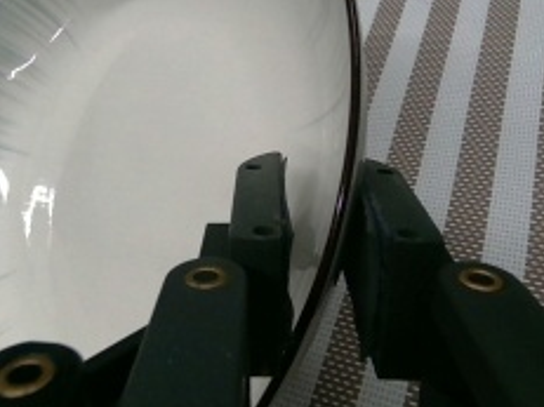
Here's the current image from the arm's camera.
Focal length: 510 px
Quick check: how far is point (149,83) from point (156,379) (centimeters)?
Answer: Roughly 12.8 centimeters
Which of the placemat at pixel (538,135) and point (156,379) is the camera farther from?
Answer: The placemat at pixel (538,135)
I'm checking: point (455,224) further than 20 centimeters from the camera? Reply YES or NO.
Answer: NO
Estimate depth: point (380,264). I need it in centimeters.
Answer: Roughly 7.6 centimeters
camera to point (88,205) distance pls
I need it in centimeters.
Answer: Roughly 17.3 centimeters
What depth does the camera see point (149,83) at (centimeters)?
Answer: Roughly 16.4 centimeters
